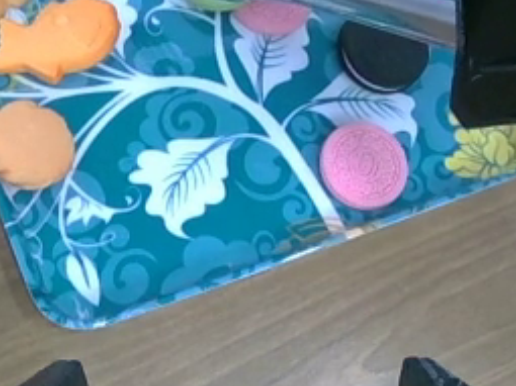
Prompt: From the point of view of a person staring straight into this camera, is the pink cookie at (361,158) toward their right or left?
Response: Left.

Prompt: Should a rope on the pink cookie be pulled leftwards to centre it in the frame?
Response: Yes.

